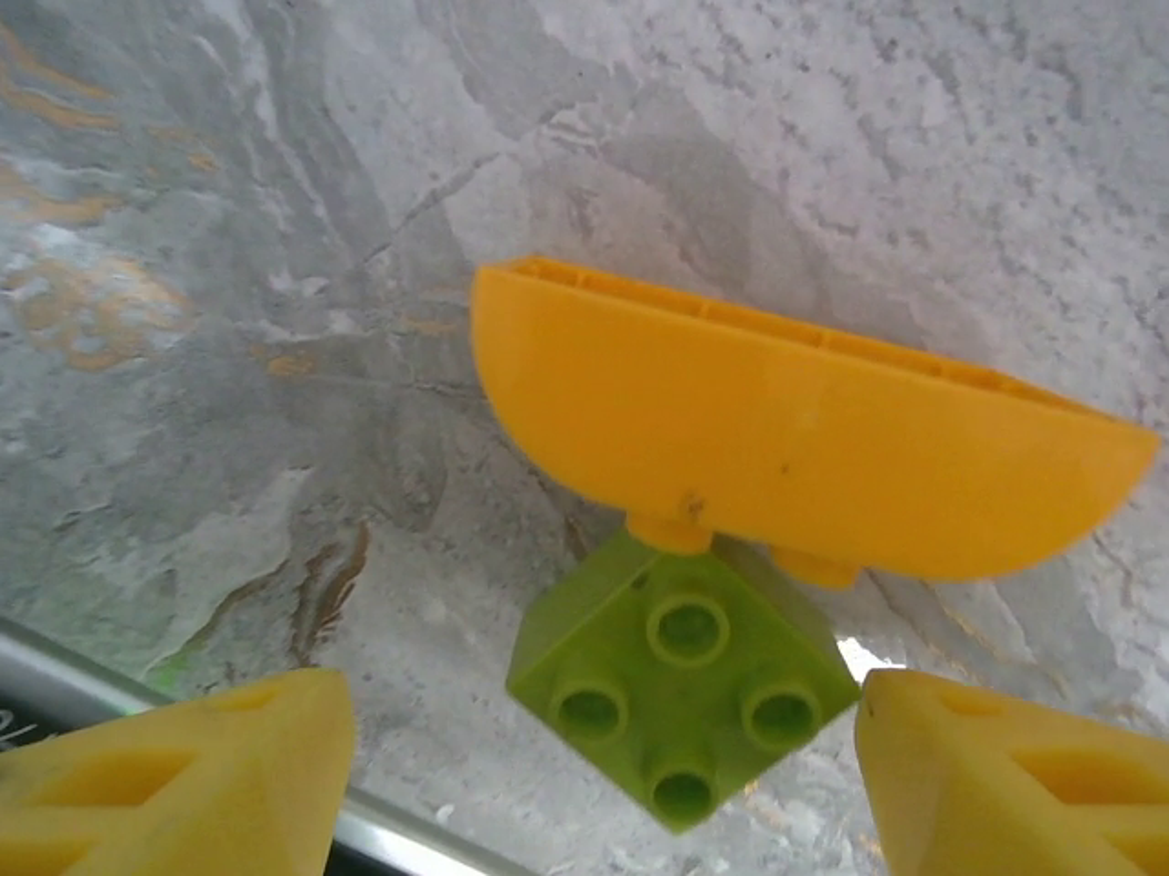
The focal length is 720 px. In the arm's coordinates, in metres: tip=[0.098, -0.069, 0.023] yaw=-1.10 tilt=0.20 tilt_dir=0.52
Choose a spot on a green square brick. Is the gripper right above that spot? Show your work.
Green square brick: pixel (682, 687)
Where the gripper would land: (603, 708)
Offset right in the picture ~ 0.009 m
Offset up in the picture ~ 0.007 m
Picture right, in the arm's axes = (cos(yaw), sin(yaw)) = (cos(-1.10), sin(-1.10)) = (0.454, -0.891)
Picture up, in the arm's axes = (-sin(yaw), cos(yaw)) = (0.891, 0.454)
Move = offset right * picture right + offset up * picture up = 0.009 * (0.454, -0.891) + 0.007 * (0.891, 0.454) = (0.010, -0.005) m
New position = tip + move = (0.098, -0.069) + (0.010, -0.005) = (0.108, -0.074) m
Distance to move = sqrt(0.010**2 + (-0.005)**2) = 0.011 m
Lined up (within 0.02 m)? 0.011 < 0.02, so yes
